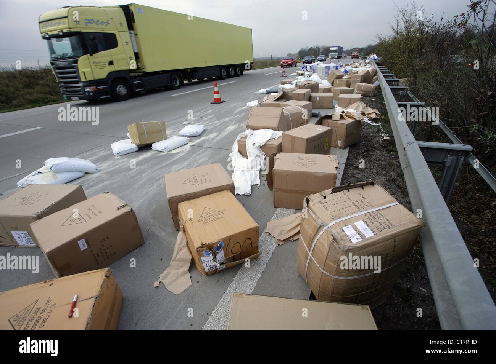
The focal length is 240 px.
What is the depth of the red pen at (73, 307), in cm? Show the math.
Edges: (76, 294), (69, 317)
True span parallel to the image plane: about 15.9 cm
Span in the image = sqrt((76 - 69)^2 + (317 - 294)^2) = 24 px
Depth = focal length * true span / span in the image = 240 * 15.9 / 24 = 159.0 cm
